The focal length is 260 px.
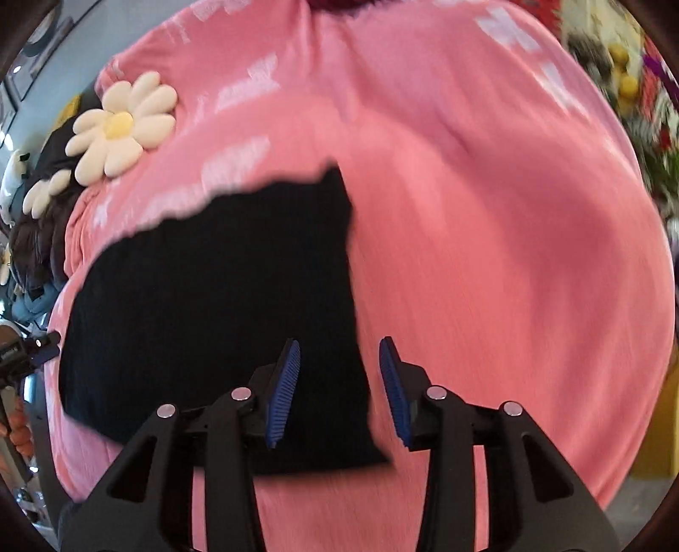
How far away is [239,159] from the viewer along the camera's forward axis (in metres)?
0.307

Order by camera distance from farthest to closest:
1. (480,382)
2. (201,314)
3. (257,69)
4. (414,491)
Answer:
(257,69), (201,314), (480,382), (414,491)

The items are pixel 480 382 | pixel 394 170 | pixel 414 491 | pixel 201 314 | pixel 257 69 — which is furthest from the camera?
pixel 257 69

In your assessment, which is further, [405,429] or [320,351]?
[320,351]

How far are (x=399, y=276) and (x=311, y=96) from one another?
44.3cm

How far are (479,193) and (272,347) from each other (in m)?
0.235

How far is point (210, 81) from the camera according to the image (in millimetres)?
640

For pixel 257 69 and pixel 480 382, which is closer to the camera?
pixel 480 382

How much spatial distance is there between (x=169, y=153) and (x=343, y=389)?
62.6cm

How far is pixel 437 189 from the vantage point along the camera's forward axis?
0.231m

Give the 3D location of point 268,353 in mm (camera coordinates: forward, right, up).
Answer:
(151, -43, -47)

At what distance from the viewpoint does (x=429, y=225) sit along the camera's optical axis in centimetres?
20.5

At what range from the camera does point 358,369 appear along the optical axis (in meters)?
0.151

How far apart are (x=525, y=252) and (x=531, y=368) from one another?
99 mm

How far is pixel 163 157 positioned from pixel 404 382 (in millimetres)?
672

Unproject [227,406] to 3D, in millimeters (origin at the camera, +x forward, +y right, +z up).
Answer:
(70, -35, -41)

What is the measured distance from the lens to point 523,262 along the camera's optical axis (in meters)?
0.177

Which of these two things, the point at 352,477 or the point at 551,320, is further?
the point at 551,320

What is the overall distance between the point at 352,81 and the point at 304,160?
0.273m

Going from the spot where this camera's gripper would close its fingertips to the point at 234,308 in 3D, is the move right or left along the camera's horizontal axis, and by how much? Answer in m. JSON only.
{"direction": "left", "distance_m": 0.072}

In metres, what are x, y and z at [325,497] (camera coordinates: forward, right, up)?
(0.113, -0.008, -0.131)

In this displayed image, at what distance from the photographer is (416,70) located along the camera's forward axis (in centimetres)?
32.4

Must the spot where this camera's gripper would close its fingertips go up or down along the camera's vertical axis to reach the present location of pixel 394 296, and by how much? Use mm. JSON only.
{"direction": "up", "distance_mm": 23}

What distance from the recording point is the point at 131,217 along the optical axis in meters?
0.330

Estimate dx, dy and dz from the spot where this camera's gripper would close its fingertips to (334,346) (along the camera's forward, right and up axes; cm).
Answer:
(2.6, -0.4, -0.6)

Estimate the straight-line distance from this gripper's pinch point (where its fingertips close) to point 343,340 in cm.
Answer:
3.0

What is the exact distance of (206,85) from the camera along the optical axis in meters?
0.646
